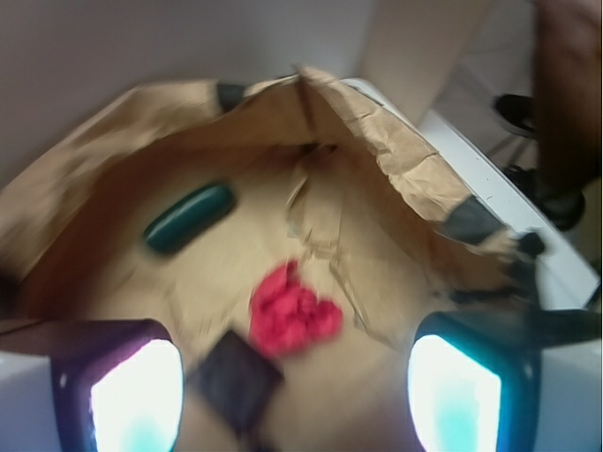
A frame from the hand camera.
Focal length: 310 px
Prompt: Let me know the depth of the red paper at pixel (289, 317). Give it in centimetres.
Response: 18.1 cm

Prompt: Looking at the picture, what's the actual width of the red paper at pixel (289, 317)? Give it in centimetres.
Response: 4.6 cm

